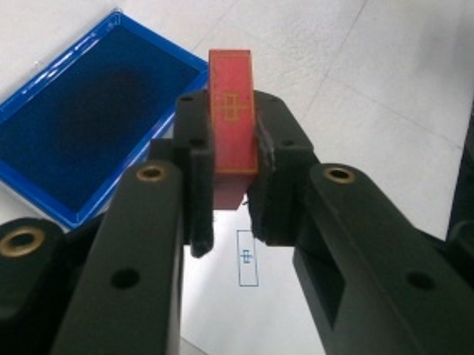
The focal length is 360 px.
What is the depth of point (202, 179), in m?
0.09
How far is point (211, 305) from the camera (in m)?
0.18
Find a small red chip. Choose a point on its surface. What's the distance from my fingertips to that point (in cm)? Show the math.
Where the fingertips would meet: at (216, 139), depth ≈ 10.8 cm
Small red chip: at (231, 92), depth ≈ 10.2 cm
Ahead = object depth − fingertip depth = 10.2 − 10.8 = -0.6 cm
Right of the fingertips ≈ 0.4 cm
Down from the fingertips ≈ -1.3 cm
Total distance = √(ahead² + right² + down²) = √((-0.6)² + 0.4² + (-1.3)²) = 1.5 cm
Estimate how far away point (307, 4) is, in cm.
30.4
